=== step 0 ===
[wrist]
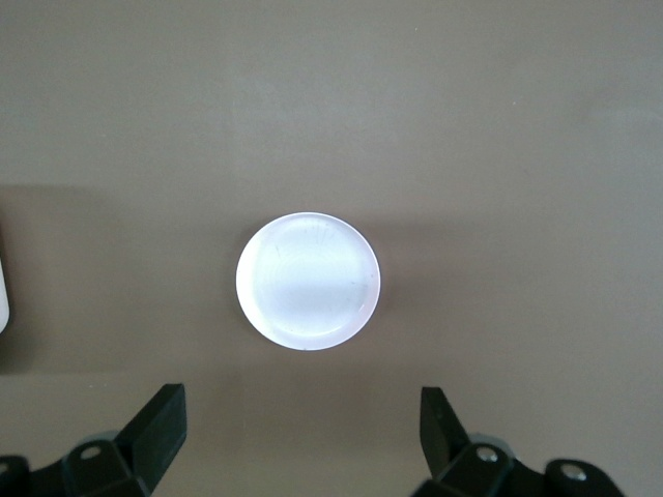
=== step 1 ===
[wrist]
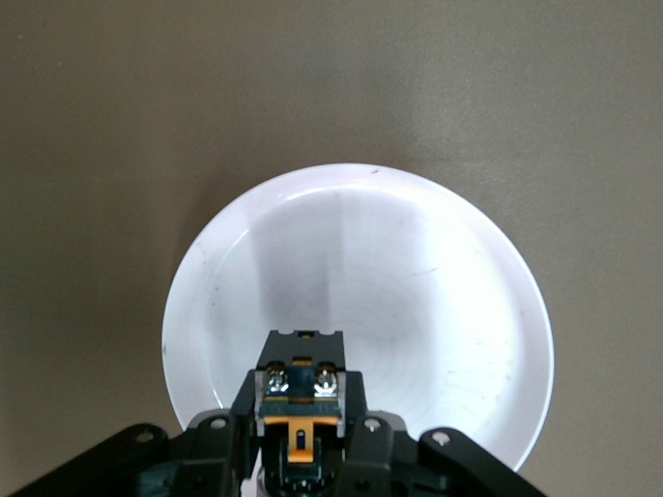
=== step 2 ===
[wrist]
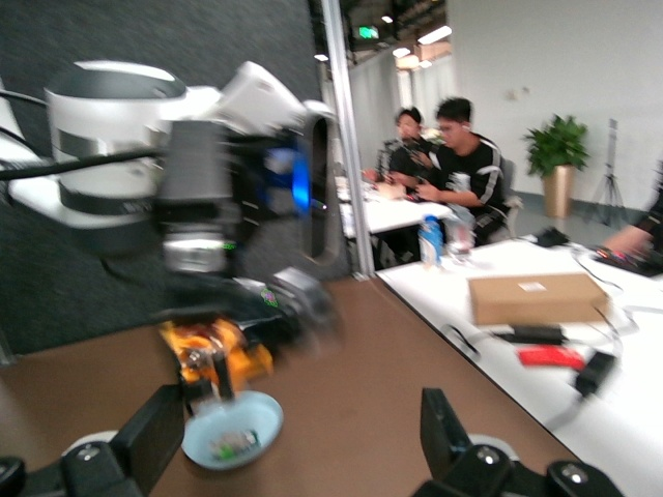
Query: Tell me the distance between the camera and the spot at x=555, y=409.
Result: 69.2 centimetres
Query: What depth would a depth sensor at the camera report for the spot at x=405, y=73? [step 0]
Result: 47.9 centimetres
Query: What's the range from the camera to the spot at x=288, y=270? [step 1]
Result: 20.4 centimetres
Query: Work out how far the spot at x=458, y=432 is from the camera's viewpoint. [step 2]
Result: 11.6 centimetres
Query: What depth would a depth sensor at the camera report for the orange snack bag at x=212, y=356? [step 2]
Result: 18.9 centimetres
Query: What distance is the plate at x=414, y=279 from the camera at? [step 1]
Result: 19.6 centimetres
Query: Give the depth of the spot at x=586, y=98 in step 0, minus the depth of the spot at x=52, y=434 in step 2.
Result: -34.4 centimetres
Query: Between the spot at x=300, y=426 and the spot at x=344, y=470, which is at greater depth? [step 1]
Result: the spot at x=300, y=426
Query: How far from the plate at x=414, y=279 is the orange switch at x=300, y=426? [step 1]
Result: 9.6 centimetres
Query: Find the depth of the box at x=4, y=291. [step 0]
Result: 50.9 centimetres
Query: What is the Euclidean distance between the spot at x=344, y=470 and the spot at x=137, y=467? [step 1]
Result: 5.3 centimetres
